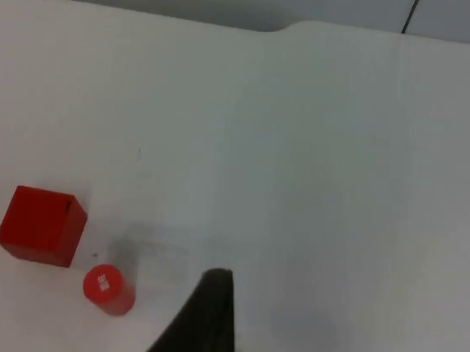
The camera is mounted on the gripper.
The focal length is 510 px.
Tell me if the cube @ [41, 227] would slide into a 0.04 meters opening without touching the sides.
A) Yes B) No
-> B) No
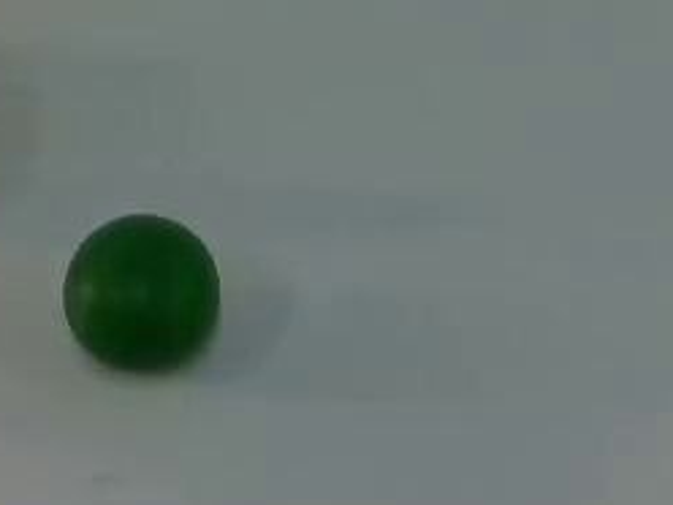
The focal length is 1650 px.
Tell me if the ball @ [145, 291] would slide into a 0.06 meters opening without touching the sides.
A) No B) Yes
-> B) Yes
